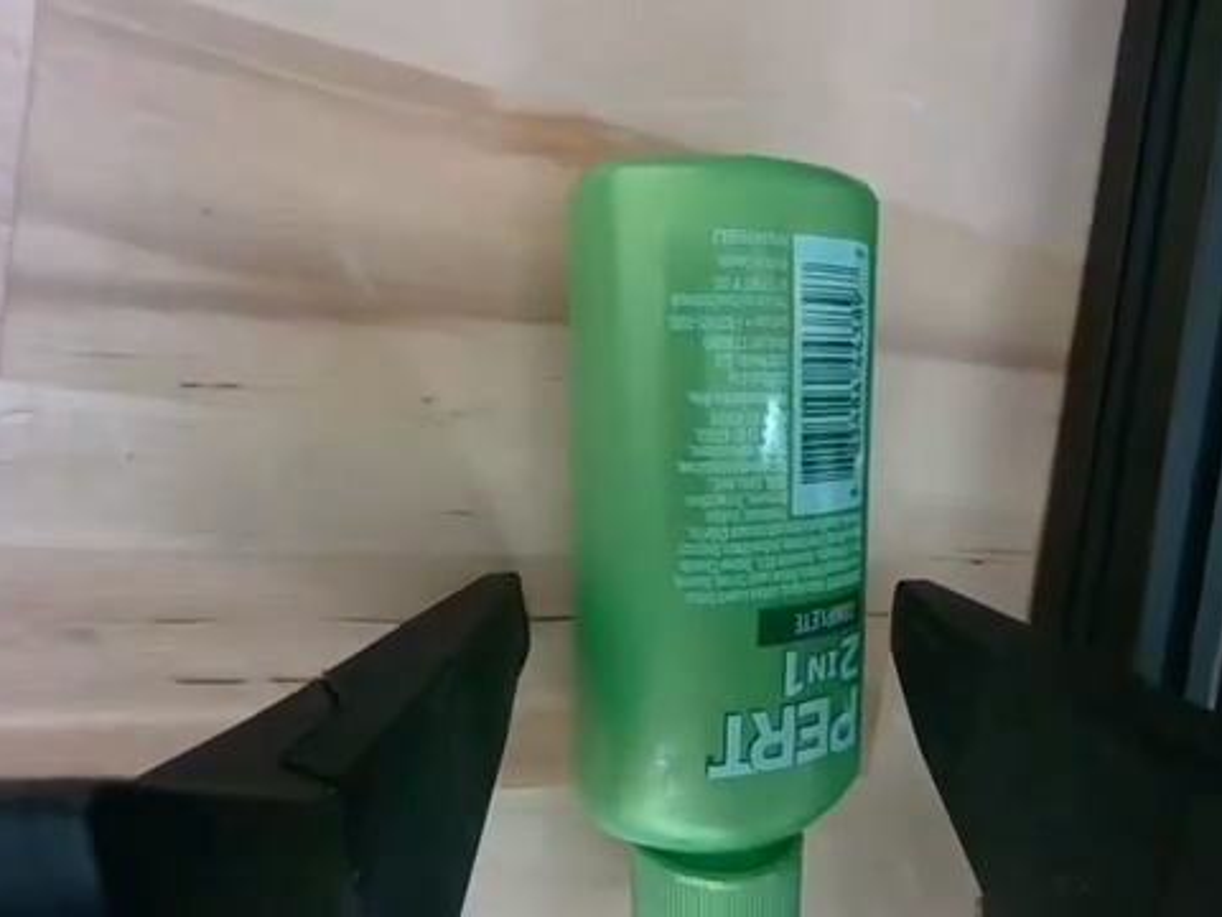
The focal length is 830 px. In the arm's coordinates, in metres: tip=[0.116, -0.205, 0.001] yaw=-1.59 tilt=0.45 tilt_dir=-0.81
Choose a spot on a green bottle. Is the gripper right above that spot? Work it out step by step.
Green bottle: pixel (726, 510)
Going straight down, the gripper lands at: (707, 610)
Error right in the image ≈ -0.004 m
Error up in the image ≈ 0.015 m
Image right, in the arm's axes = (cos(yaw), sin(yaw)) = (cos(-1.59), sin(-1.59)) = (-0.019, -1.000)
Image up, in the arm's axes = (-sin(yaw), cos(yaw)) = (1.000, -0.019)
Move = error right * image right + error up * image up = -0.004 * (-0.019, -1.000) + 0.015 * (1.000, -0.019) = (0.015, 0.004) m
Goal = tip + move = (0.116, -0.205) + (0.015, 0.004) = (0.131, -0.201) m
Distance to move = sqrt(0.015^2 + 0.004^2) = 0.016 m
Lined up (within 0.02 m)? 0.016 < 0.02, so yes
